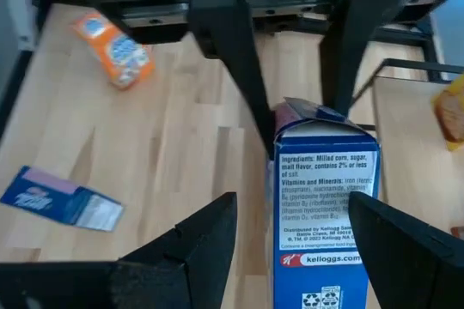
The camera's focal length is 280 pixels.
the blue box near x=40, y=193 to the orange cereal box near x=125, y=57 straight line ... 22.9 cm
the blue box near x=40, y=193 est. width ... 4.1 cm
closest between the orange cereal box near x=125, y=57 and the blue box near x=40, y=193 ... the blue box
the blue box near x=40, y=193 size along longest axis ... 13.2 cm
